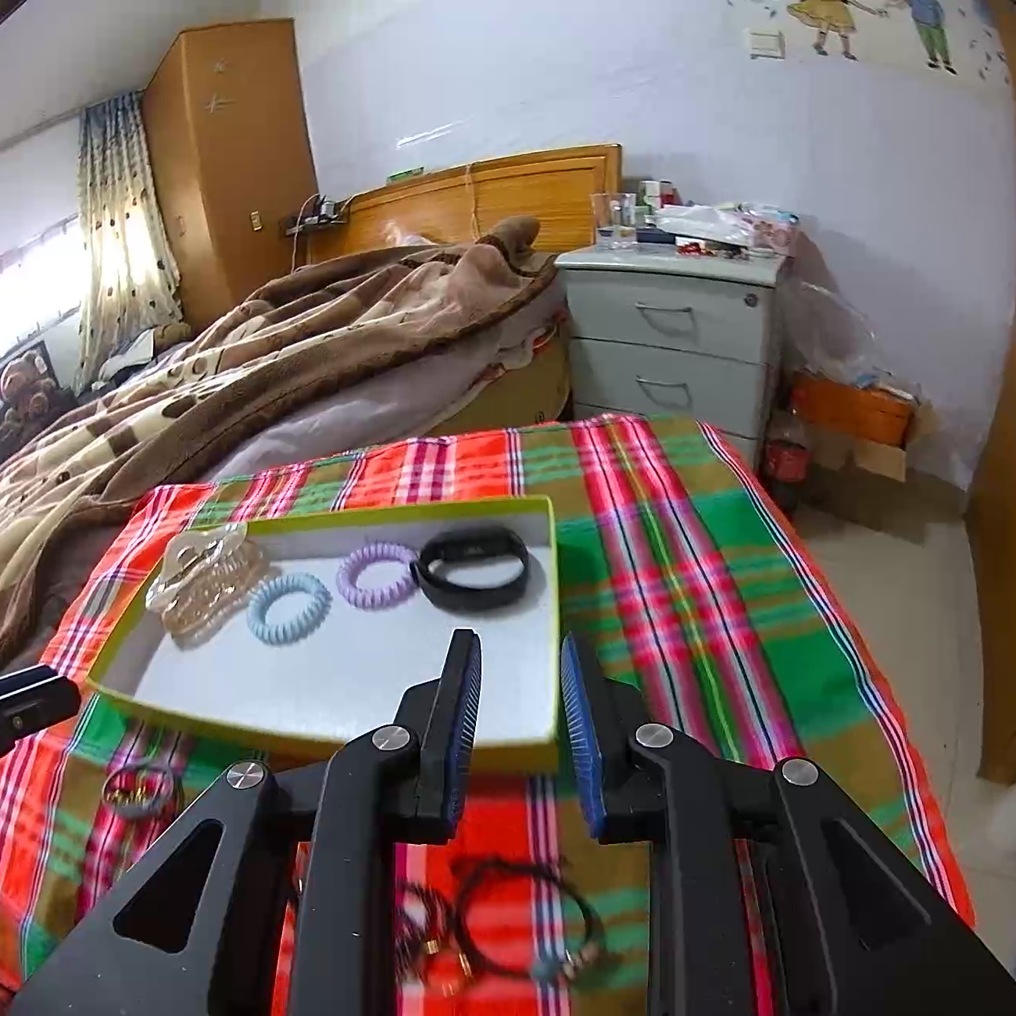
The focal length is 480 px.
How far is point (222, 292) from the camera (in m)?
1.578
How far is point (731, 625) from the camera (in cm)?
22.1
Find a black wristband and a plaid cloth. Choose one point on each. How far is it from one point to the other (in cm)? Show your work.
Black wristband: at (496, 541), depth ~ 27.7 cm
Plaid cloth: at (700, 601), depth ~ 23.6 cm
Offset across the image ~ 11.1 cm
Depth offset = 27.7 - 23.6 = 4.1 cm
Distance = sqrt(offset across the image**2 + depth offset**2) = sqrt(11.1**2 + 4.1**2) = 11.8 cm
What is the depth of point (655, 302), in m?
0.747
